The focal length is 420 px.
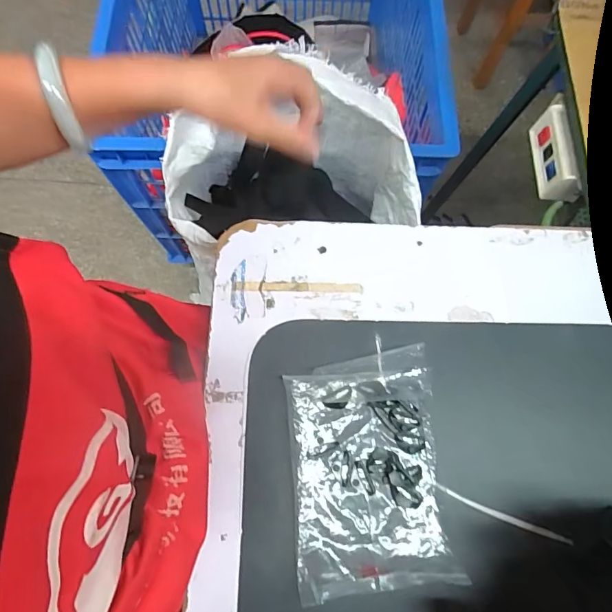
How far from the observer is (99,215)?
121.0cm

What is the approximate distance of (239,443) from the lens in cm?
38.4

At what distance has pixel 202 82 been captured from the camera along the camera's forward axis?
0.318 meters

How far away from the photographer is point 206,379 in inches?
15.78

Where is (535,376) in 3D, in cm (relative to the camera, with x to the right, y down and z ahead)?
(23.0, 7.1, 42.0)

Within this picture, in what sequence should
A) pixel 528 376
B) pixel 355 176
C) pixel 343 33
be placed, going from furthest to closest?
pixel 343 33 → pixel 355 176 → pixel 528 376

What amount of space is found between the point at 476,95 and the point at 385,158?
1.029 meters

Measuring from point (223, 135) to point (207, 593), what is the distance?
0.563 metres

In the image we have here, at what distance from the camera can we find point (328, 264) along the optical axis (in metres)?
0.440

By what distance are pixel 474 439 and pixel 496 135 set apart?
629 millimetres

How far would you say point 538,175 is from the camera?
546 millimetres

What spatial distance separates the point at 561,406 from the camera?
1.358ft

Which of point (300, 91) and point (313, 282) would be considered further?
point (313, 282)

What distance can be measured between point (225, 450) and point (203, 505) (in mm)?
58

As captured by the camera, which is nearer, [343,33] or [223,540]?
[223,540]

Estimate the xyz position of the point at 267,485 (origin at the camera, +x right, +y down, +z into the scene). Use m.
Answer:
(-0.034, 0.159, 0.372)

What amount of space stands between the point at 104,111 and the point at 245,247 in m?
0.175

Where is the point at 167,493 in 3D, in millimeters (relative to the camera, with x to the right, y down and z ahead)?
(-104, 140, 313)

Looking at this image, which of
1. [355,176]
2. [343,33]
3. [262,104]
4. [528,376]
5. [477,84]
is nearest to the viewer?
[262,104]

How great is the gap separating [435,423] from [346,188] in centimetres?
46.0

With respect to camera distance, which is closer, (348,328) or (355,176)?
(348,328)

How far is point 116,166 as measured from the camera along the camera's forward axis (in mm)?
711

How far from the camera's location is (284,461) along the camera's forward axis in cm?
37.8
